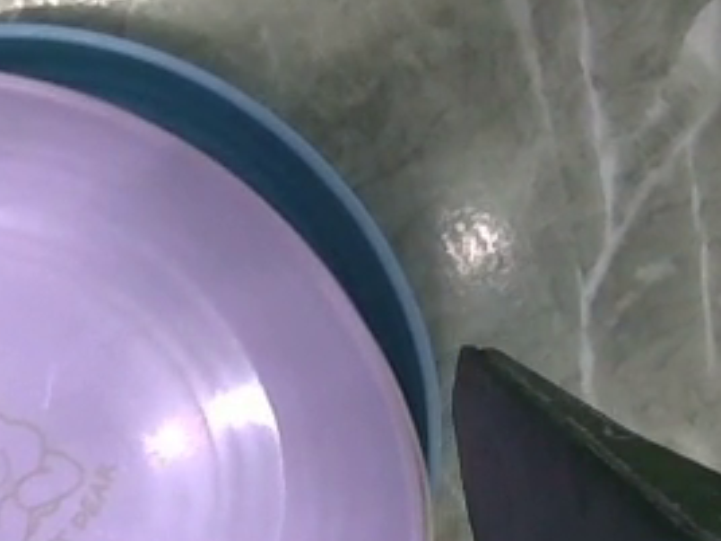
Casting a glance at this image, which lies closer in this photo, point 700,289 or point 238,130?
point 238,130

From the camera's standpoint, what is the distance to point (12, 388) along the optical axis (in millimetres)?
235

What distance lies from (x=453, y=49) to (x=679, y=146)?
2.31 inches

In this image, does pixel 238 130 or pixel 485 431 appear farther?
pixel 238 130

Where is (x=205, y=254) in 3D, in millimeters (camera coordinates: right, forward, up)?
(-32, 216, 3)

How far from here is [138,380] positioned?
233 mm

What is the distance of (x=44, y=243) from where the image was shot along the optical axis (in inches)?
8.71

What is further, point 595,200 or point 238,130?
point 595,200

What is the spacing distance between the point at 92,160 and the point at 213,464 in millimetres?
77

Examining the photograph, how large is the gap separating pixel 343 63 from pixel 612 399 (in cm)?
11.1

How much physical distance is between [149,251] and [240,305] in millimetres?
22

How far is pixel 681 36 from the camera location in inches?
10.00

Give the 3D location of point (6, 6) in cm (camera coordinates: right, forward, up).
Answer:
(-8.7, 25.0, 6.5)

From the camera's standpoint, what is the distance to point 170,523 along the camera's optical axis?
0.24 m

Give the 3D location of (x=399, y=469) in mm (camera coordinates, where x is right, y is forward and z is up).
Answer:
(7, 218, -40)

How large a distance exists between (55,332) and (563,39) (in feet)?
0.45

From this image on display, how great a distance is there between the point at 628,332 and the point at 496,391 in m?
0.15

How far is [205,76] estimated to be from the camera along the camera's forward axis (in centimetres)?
22.7

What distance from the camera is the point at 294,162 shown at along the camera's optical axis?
9.13 inches

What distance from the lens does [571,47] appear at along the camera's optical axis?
25.5 cm

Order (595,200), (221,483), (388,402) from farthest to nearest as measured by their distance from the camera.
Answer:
(595,200) → (221,483) → (388,402)

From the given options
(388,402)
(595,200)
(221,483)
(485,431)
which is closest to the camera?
(485,431)

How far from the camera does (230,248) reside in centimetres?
21.3
